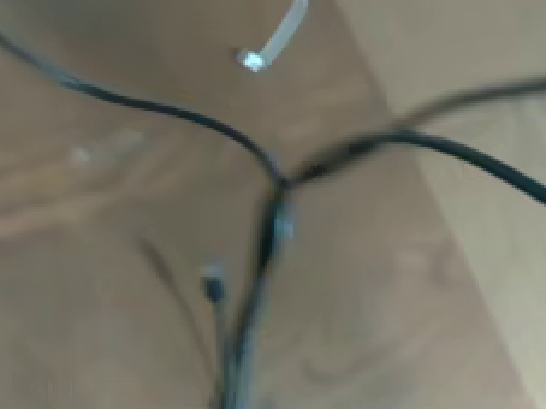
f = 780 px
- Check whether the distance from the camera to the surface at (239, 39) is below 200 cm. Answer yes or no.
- Yes
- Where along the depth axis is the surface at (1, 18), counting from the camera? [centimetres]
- The depth is 55.5 cm.
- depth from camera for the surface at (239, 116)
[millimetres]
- Close to 744 mm.
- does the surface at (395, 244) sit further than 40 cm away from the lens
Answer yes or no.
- Yes
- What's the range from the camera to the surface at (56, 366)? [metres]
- Approximately 0.469 m.
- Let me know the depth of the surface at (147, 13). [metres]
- Depth: 0.696 m.
